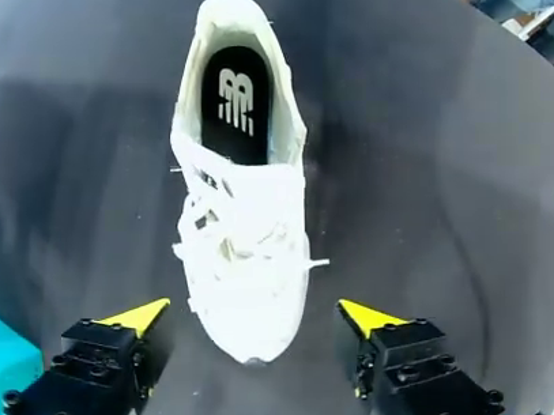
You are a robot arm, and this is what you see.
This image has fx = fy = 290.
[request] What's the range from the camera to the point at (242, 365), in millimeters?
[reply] 262 millimeters
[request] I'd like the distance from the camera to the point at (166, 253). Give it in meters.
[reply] 0.263 meters
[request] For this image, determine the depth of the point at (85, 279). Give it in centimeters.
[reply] 25.7 centimeters
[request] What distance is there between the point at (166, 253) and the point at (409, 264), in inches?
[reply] 9.6 inches
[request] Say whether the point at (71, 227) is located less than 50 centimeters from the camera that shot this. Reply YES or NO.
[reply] YES
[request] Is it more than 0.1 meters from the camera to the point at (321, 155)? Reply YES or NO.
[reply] YES
